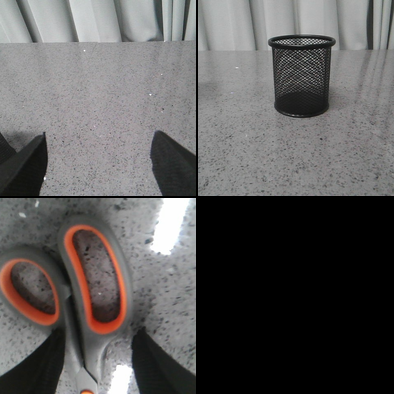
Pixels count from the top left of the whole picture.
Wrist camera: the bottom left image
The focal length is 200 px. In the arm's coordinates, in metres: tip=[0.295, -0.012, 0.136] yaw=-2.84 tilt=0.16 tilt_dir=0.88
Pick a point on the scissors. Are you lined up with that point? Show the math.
Scissors: at (91, 300)
Where the gripper would land: (100, 338)
Error right in the image ≈ -0.008 m
Error up in the image ≈ 0.019 m
Image right, in the arm's axes = (cos(yaw), sin(yaw)) = (cos(-2.84), sin(-2.84)) = (-0.955, -0.297)
Image up, in the arm's axes = (-sin(yaw), cos(yaw)) = (0.297, -0.955)
Move = error right × image right + error up × image up = -0.008 × (-0.955, -0.297) + 0.019 × (0.297, -0.955) = (0.013, -0.016) m
New position = tip + move = (0.295, -0.012) + (0.013, -0.016) = (0.308, -0.028) m
Distance to move = √(0.013² + (-0.016)²) = 0.021 m
Lined up (within 0.02 m)? 0.021 ≥ 0.02, so no
